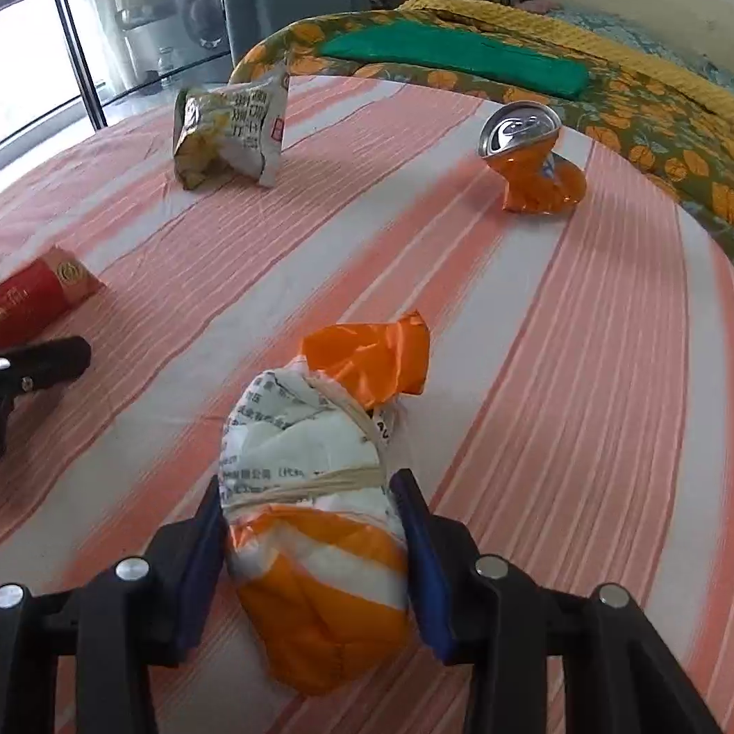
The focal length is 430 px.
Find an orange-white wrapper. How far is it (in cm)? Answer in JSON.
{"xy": [317, 551], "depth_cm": 8.7}
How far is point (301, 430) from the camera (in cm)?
10.3
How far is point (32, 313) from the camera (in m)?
0.171
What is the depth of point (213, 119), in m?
0.215
